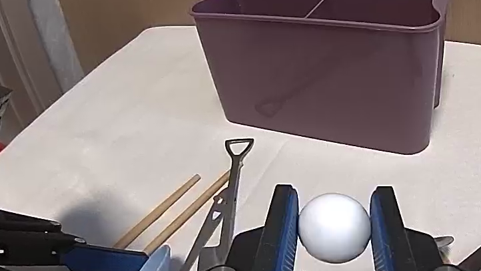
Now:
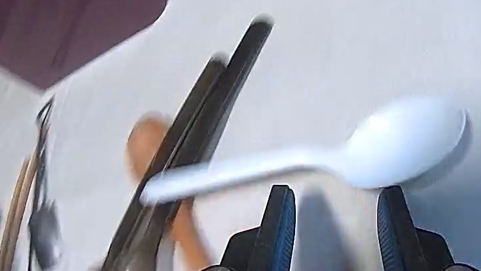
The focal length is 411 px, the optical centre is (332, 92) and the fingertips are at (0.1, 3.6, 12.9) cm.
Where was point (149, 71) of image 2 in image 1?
[405, 197]
